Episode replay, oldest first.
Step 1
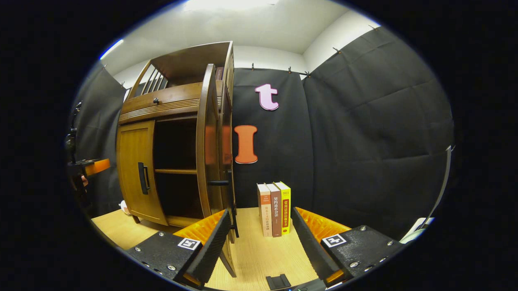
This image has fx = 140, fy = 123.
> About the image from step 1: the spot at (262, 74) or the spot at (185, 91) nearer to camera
The spot at (185, 91)
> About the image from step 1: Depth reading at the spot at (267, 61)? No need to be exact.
166 centimetres
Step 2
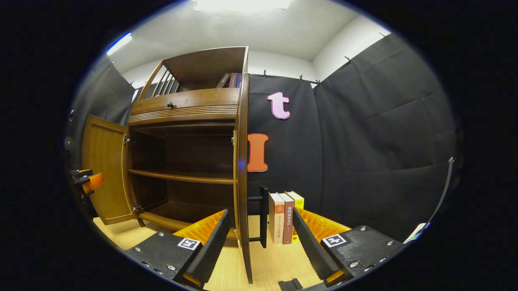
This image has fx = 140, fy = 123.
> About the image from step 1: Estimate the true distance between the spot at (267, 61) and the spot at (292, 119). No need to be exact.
137 centimetres
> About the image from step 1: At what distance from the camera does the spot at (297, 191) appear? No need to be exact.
99 centimetres
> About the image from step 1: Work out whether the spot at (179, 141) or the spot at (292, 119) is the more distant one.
The spot at (292, 119)
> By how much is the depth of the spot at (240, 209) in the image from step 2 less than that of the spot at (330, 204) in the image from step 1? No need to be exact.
66 centimetres
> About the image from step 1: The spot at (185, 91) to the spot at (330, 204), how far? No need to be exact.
119 centimetres
